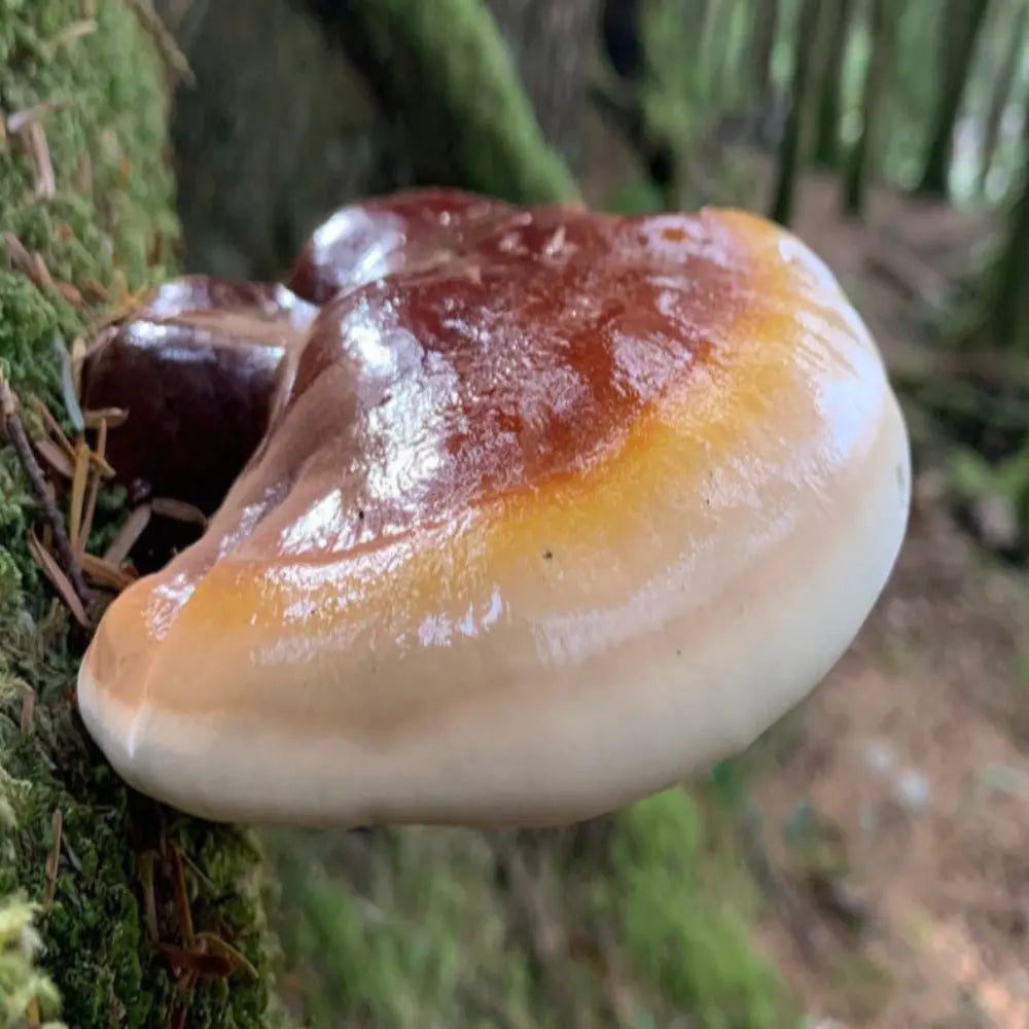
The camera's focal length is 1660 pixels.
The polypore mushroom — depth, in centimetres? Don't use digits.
twenty-six centimetres

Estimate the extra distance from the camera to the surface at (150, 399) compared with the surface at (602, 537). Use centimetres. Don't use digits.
five centimetres

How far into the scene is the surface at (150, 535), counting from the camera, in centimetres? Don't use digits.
thirty-two centimetres

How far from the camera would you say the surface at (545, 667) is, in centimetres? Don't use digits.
twenty-five centimetres

